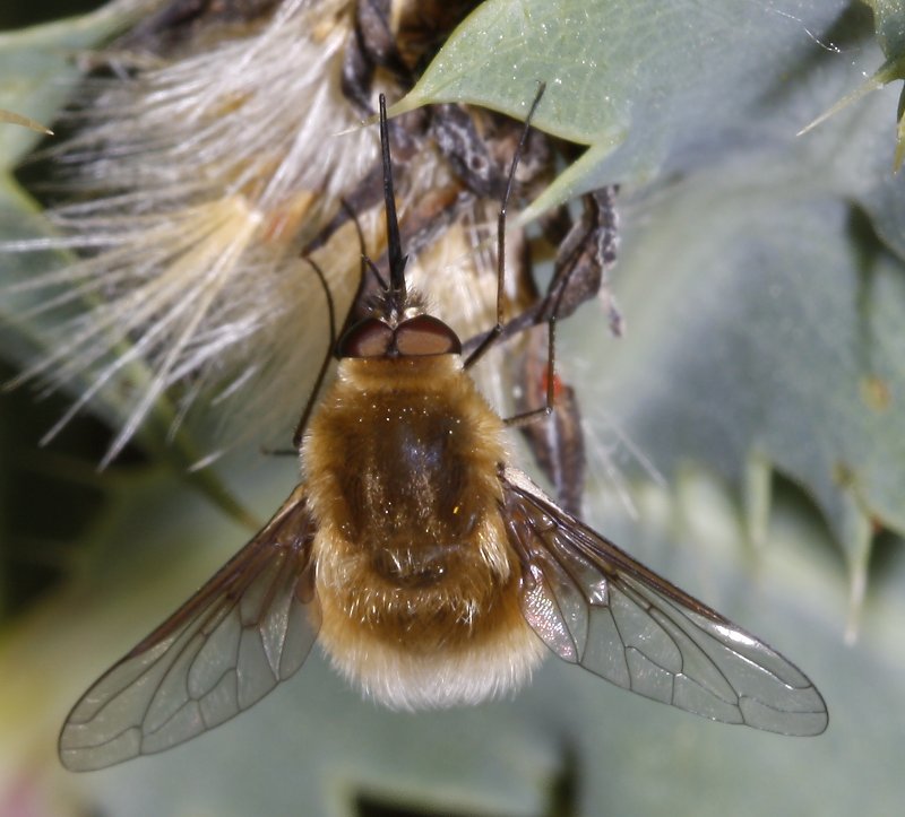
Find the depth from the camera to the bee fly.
It's about 6.1cm away.

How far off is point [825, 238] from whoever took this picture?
Somewhere near 6.8cm.

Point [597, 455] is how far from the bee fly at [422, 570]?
~1.5cm

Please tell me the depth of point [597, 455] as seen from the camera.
Looks like 7.4cm.

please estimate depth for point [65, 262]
The depth is 7.0cm.

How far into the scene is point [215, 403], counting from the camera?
7.1cm, roughly.

